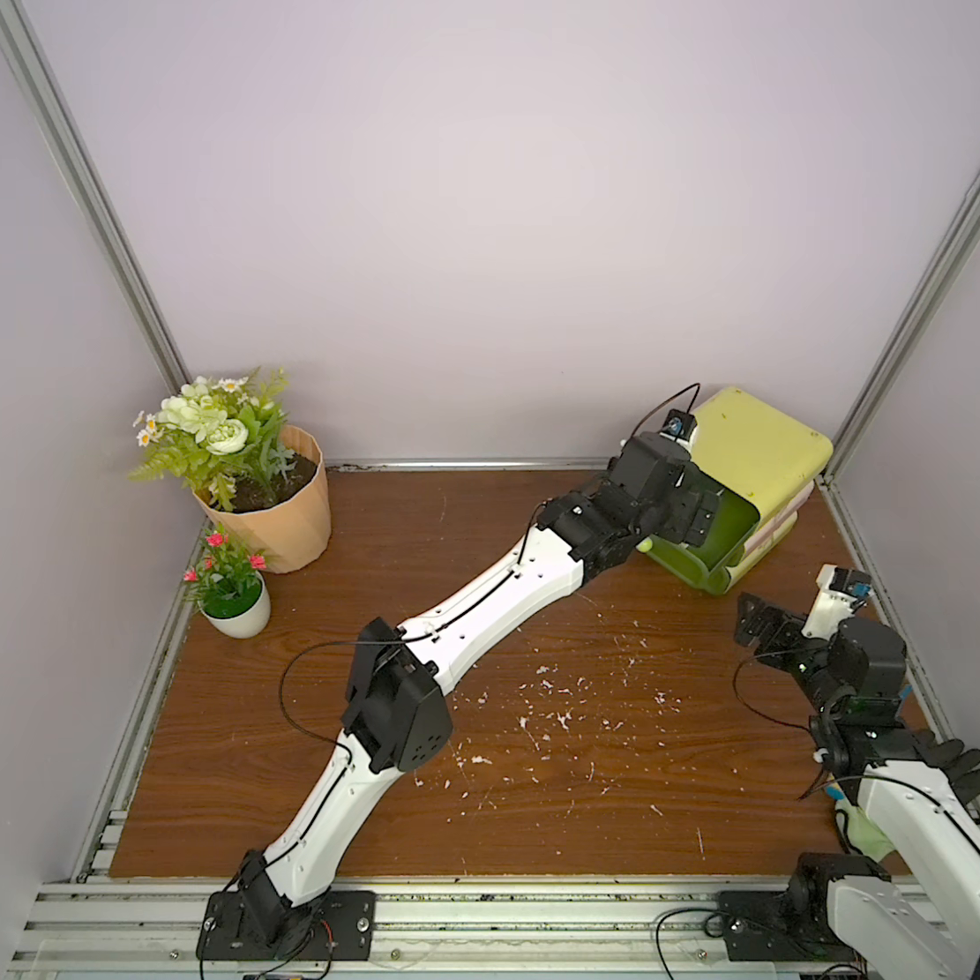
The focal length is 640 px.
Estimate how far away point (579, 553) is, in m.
0.602
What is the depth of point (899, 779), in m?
0.556
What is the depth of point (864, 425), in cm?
114.7
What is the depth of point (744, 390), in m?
1.021
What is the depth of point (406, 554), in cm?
110.9
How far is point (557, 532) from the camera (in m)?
0.619
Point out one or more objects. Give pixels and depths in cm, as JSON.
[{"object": "white flowers green plant", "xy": [227, 437], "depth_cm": 84.4}, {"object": "small white flower pot", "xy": [249, 622], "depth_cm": 94.9}, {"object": "pink flowers small plant", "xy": [227, 581], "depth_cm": 95.4}]
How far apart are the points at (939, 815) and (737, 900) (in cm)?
32.6
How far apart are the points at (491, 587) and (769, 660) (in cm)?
39.1
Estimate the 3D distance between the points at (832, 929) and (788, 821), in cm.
20.4
